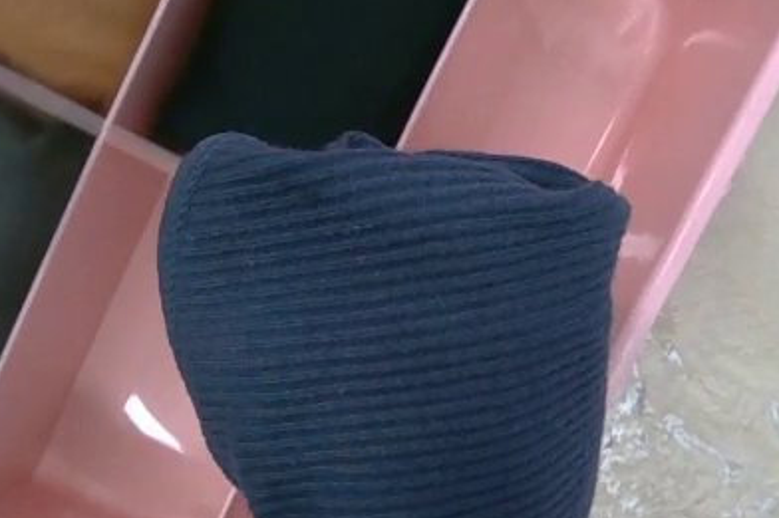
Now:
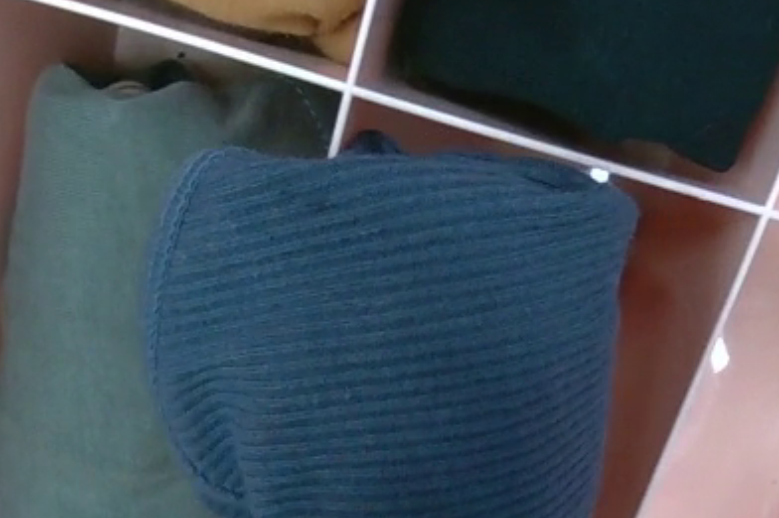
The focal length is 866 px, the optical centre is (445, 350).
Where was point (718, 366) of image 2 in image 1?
hidden
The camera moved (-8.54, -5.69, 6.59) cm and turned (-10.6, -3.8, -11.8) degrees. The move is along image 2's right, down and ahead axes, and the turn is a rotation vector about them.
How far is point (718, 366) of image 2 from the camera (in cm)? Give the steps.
Match in image 1: hidden, so can't triangulate
Depth ~ 19.9 cm
